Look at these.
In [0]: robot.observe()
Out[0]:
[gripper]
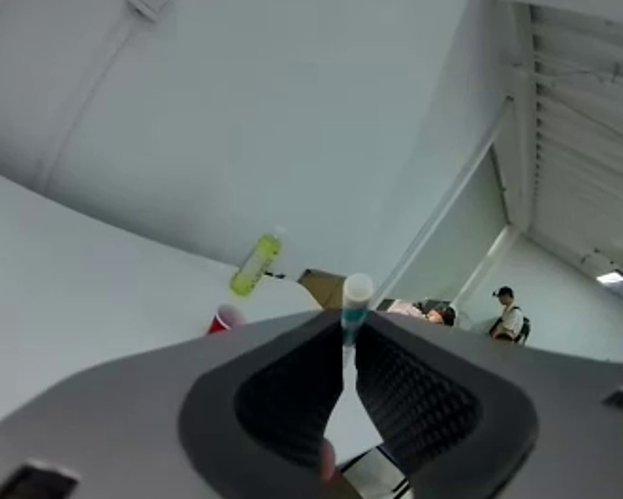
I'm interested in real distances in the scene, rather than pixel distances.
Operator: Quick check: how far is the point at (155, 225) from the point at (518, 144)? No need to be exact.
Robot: 281cm.
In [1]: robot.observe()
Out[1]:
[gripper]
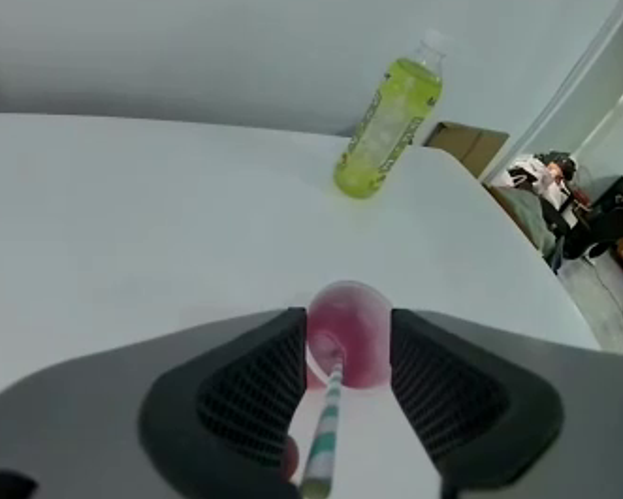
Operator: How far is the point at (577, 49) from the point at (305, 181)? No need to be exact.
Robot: 138cm.
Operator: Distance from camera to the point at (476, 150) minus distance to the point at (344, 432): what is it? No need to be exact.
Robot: 78cm.
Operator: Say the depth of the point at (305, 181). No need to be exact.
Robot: 35cm.
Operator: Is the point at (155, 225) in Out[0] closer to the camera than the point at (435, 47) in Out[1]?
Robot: No.
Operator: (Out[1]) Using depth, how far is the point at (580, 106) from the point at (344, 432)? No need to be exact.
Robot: 338cm.
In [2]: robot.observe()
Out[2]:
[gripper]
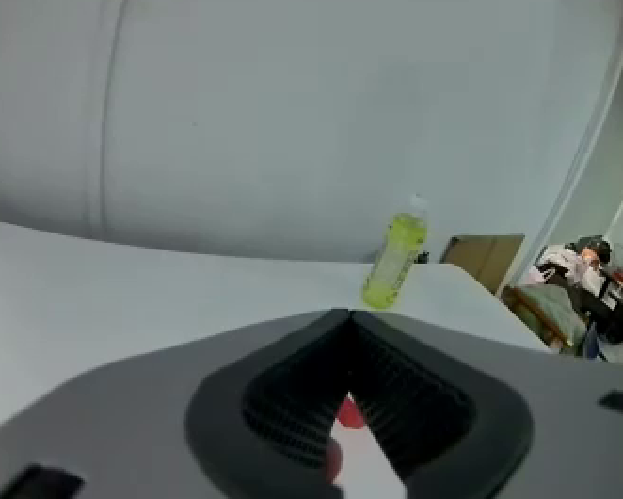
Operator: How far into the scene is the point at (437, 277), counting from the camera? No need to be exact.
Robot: 64cm.
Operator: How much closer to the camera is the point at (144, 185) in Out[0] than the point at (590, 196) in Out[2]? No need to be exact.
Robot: 131cm.
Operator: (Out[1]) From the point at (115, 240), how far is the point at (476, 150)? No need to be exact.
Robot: 120cm.
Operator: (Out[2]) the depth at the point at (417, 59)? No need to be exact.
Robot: 50cm.
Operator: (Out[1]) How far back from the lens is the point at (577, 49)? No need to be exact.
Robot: 69cm.
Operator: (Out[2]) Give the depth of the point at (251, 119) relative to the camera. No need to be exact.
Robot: 49cm.
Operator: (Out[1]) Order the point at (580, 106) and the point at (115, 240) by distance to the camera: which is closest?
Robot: The point at (115, 240).
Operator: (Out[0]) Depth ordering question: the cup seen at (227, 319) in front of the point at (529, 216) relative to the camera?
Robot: Yes.
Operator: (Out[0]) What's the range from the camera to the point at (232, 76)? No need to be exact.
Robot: 63cm.
